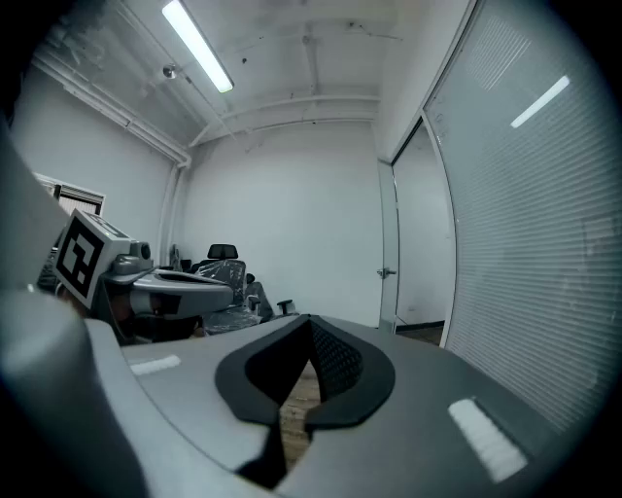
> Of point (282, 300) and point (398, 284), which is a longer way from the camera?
Point (282, 300)
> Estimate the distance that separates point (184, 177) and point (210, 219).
Roughly 1.16 m
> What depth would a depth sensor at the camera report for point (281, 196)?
Roughly 1.90 m
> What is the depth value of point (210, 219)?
Roughly 2.02 m
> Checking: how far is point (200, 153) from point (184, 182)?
Roughly 0.66 m
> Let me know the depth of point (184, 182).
Roughly 2.08 m
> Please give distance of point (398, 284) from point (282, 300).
Roughly 1.45 m
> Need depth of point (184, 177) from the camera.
Roughly 2.06 m
